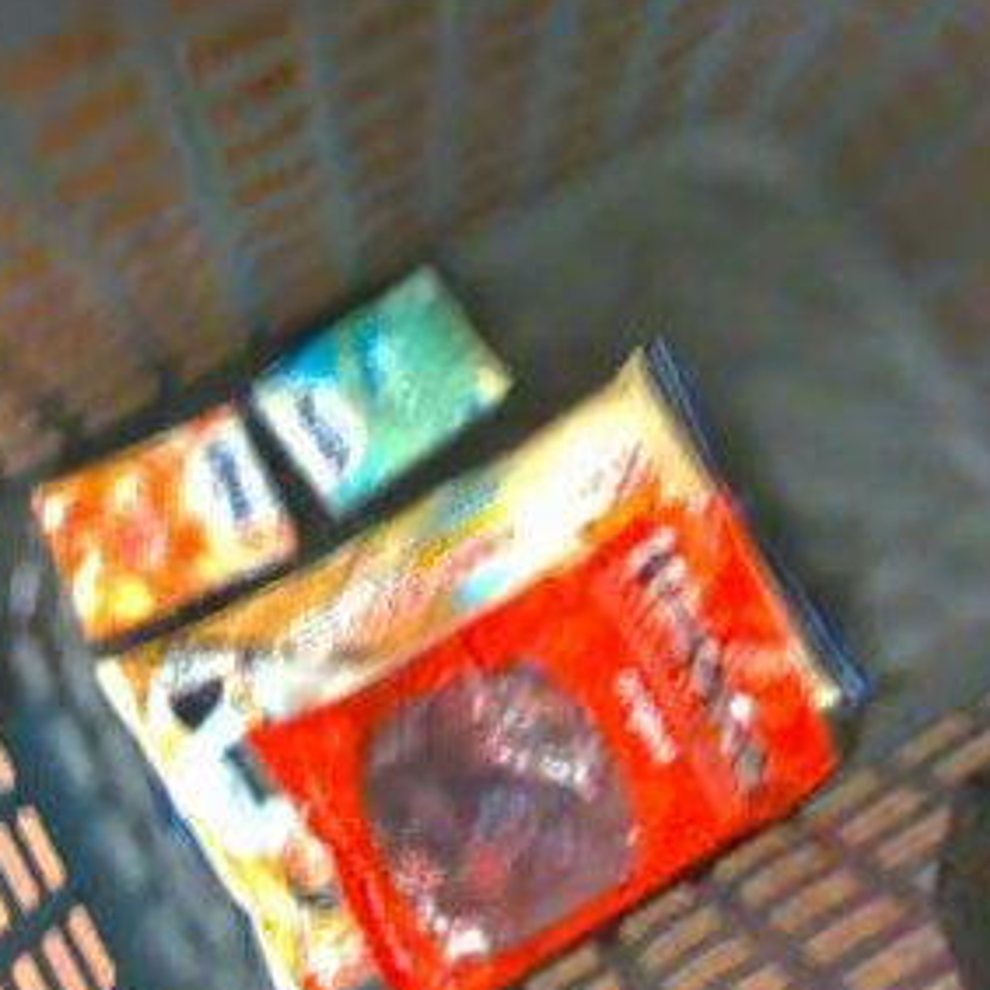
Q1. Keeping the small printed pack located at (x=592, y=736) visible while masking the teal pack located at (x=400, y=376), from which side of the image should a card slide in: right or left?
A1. Left.

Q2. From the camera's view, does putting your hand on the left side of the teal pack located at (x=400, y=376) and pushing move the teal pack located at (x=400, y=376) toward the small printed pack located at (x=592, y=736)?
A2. Yes.

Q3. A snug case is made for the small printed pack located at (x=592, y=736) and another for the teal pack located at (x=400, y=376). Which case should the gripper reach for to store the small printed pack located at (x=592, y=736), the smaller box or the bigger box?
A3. The bigger box.

